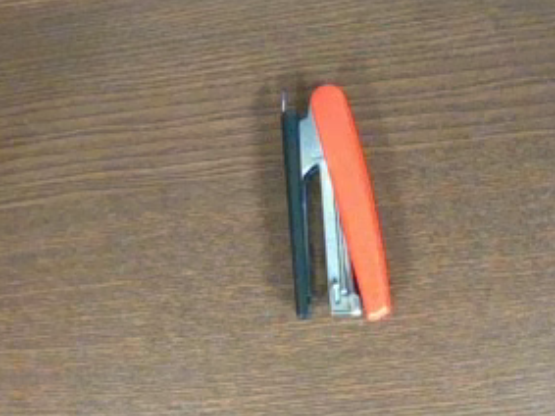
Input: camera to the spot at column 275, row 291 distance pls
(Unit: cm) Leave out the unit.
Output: 29.6
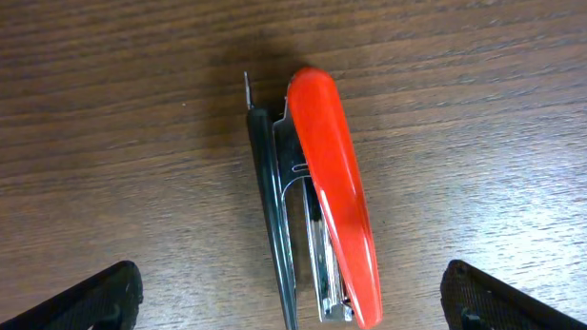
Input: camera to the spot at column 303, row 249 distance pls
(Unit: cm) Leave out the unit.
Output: 13.6
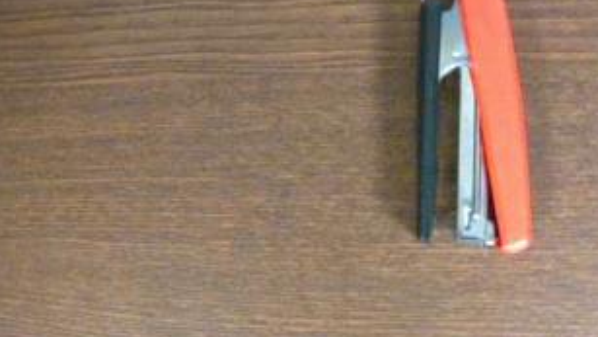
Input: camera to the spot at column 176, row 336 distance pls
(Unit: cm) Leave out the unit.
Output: 26.8
